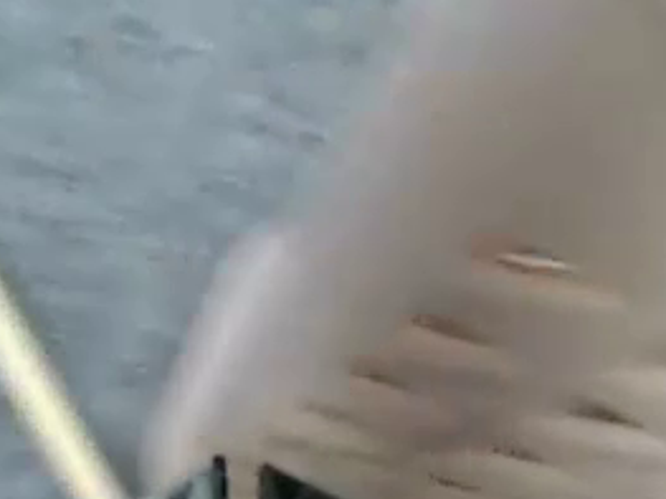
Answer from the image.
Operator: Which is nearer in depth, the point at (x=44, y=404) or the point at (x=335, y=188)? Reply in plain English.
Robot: The point at (x=44, y=404), I think.
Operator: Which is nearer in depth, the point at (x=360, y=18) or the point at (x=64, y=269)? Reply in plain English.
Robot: The point at (x=64, y=269), I think.
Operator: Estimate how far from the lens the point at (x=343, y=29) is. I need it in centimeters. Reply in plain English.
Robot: 24.4 centimeters or so.
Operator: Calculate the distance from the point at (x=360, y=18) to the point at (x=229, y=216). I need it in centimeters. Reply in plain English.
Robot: ~5.6 centimeters
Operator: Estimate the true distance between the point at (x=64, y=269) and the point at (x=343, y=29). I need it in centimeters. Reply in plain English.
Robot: I'd say 8.0 centimeters.
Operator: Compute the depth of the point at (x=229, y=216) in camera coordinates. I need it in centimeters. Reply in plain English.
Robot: The camera is 21.9 centimeters from the point at (x=229, y=216).
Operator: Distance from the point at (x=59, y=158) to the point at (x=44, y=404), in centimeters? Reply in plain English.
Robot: My estimate is 4.8 centimeters.
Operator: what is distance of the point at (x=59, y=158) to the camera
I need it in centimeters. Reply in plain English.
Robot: About 21.6 centimeters from the camera.
